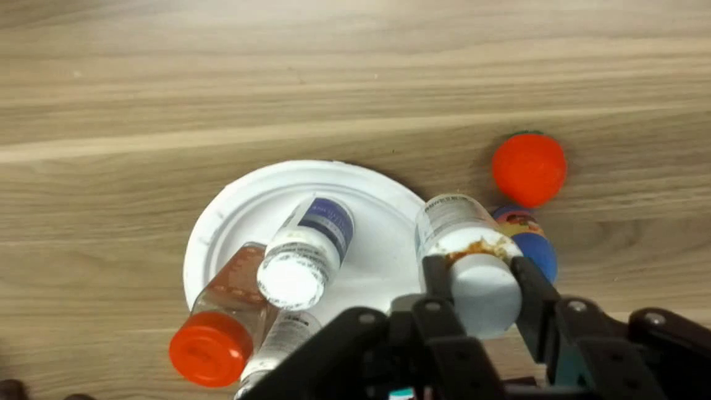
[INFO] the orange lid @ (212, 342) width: 4 cm.
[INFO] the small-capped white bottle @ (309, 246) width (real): 4 cm.
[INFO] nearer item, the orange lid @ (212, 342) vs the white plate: The orange lid.
